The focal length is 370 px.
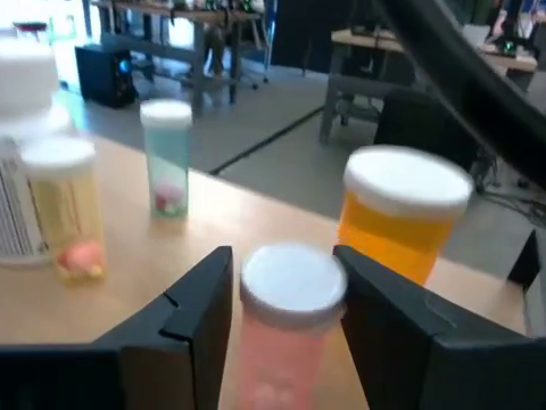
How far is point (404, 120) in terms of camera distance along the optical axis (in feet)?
7.095

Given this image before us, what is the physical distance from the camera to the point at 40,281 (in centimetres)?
15.8

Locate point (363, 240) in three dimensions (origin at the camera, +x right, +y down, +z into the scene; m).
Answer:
(0.034, 0.013, 0.139)

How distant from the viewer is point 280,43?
4.237m

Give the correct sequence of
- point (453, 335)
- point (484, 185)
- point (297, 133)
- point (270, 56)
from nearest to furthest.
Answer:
1. point (453, 335)
2. point (484, 185)
3. point (297, 133)
4. point (270, 56)

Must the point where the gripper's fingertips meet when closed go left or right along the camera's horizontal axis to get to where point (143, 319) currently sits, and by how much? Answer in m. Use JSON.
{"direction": "left", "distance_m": 0.028}

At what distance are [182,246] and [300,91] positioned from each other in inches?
157.29

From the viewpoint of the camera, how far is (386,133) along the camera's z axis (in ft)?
7.371

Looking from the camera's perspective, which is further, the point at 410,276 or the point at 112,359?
the point at 410,276

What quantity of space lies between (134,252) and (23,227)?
0.052 metres

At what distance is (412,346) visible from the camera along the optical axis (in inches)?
2.67

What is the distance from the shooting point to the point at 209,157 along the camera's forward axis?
95.89 inches

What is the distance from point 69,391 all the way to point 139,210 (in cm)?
19.2

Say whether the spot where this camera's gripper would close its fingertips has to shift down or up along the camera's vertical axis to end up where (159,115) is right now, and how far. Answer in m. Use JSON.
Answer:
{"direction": "up", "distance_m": 0.064}

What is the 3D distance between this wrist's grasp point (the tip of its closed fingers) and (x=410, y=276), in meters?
0.057

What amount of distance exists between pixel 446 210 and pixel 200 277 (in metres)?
0.085

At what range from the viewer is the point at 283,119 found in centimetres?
319.5

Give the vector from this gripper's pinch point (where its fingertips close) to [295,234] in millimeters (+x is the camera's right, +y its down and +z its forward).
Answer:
(7, -1, 104)

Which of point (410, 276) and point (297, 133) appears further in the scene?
point (297, 133)

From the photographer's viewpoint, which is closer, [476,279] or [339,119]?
[476,279]

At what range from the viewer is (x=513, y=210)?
231.5 cm

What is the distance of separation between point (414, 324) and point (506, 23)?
3.007 m

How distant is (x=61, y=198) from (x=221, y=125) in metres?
2.895

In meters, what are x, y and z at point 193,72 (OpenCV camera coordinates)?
(-0.652, -1.092, 2.972)

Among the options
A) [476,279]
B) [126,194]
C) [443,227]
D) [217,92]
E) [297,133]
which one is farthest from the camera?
[217,92]

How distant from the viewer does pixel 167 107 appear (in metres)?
0.198

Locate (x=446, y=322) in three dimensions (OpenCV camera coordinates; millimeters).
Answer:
(30, 20, 65)
